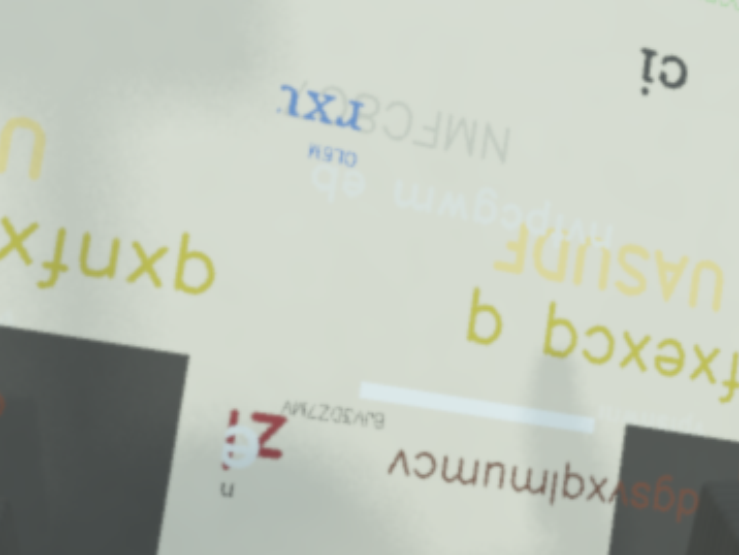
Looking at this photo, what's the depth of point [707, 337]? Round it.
Its depth is about 22 cm.
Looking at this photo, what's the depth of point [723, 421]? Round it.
Its depth is about 22 cm.
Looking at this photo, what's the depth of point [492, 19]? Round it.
Its depth is about 21 cm.
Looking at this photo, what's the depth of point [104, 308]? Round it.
Its depth is about 18 cm.
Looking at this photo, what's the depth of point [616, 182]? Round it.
Its depth is about 22 cm.
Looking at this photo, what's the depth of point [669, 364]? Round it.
Its depth is about 22 cm.
